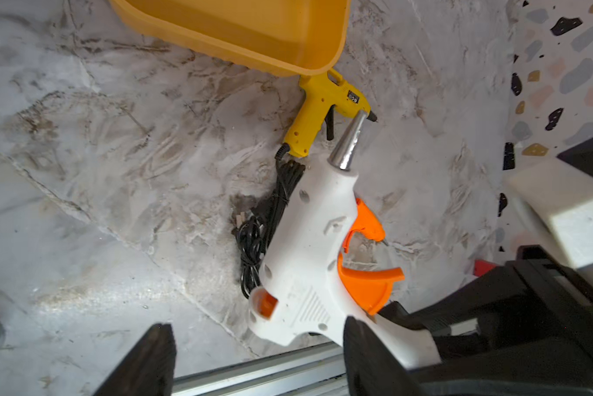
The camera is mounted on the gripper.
What's the vertical misalignment between the gripper heading and the yellow glue gun at (331,94), seen in the wrist cam? (in centimeters) Answer: 0.1 centimeters up
Is the yellow glue gun at (331,94) on the left or right of the gripper as seen in the photo? Answer: right
What lateral correction lines the TCP up with the white glue gun at (304,300)? (in centimeters) Answer: 2.2 centimeters to the right
Along the approach vector, what's the offset from the TCP to the white glue gun at (304,300)? (in centimeters) Answer: 4.1 centimeters
